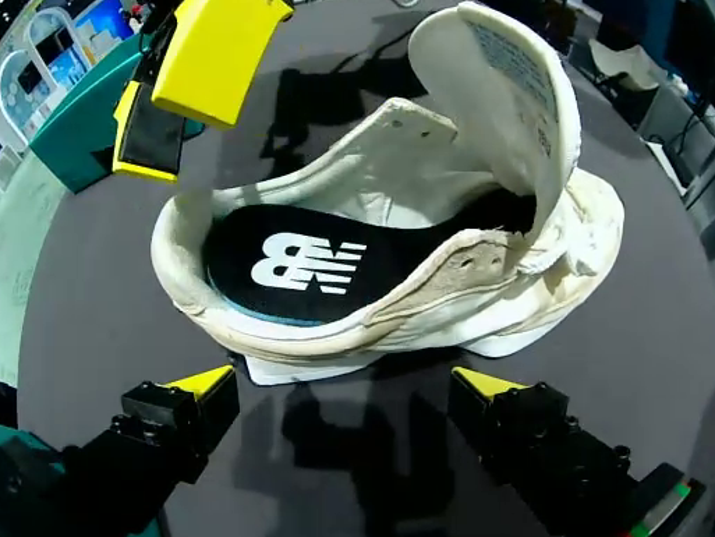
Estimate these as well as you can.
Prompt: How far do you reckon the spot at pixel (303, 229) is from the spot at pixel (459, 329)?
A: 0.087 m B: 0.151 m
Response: A

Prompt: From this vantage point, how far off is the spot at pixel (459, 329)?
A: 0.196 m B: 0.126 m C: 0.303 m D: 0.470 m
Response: B

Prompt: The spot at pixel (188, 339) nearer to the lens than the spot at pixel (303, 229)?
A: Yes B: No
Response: B

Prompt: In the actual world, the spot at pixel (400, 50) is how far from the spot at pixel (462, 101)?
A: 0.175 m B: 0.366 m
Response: B

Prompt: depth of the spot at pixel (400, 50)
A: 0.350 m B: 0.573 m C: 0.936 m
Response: A

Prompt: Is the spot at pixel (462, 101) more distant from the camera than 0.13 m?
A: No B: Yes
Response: A

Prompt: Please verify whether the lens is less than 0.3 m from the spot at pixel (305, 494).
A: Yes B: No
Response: A

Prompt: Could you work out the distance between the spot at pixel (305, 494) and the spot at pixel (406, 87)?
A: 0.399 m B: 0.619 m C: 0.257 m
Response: A

